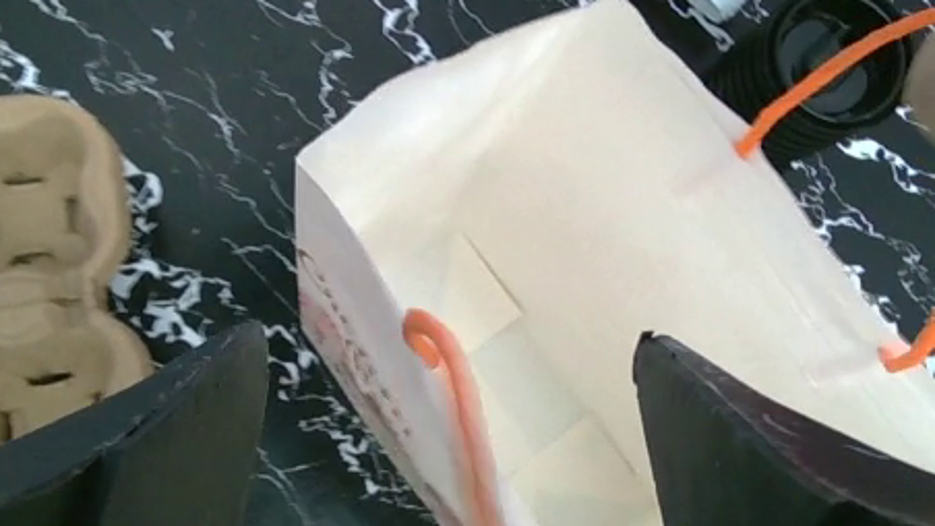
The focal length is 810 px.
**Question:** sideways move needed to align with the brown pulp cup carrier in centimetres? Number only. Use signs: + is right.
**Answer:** -24.4

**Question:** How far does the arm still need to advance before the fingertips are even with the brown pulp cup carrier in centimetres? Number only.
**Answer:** 19.9

